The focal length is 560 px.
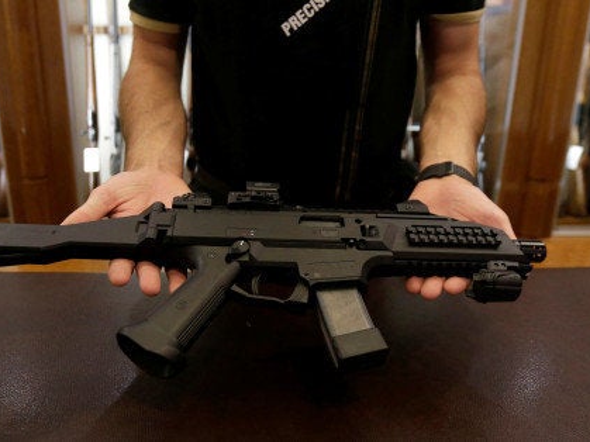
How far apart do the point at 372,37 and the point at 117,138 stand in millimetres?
1426

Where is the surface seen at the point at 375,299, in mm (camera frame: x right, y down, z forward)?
(153, 149, 1059)

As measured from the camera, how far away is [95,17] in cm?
217

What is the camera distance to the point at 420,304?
103 cm

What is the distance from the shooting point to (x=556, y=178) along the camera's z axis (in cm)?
218

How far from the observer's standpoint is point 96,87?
2.19 m

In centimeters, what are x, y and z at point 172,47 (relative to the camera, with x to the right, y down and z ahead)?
(-27, -39, 126)

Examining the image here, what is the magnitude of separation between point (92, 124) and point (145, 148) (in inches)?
45.6

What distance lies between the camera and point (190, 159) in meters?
1.48

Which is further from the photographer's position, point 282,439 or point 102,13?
point 102,13

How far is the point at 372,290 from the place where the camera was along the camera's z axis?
1101 mm

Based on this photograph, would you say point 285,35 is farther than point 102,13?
No

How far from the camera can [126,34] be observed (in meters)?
2.18

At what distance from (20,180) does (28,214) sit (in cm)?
13

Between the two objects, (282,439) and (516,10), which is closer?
(282,439)

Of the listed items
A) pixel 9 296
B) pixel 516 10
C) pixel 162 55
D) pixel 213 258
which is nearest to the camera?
pixel 213 258

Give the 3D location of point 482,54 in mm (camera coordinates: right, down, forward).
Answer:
(765, -681, 2258)

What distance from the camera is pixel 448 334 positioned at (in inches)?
36.5

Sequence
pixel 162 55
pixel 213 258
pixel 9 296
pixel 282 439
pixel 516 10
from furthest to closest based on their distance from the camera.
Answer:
pixel 516 10 → pixel 162 55 → pixel 9 296 → pixel 213 258 → pixel 282 439

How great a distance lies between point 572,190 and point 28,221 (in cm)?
232

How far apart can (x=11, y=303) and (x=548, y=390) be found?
0.87 meters

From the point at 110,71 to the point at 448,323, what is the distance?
1742 mm

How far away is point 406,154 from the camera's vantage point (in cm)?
230
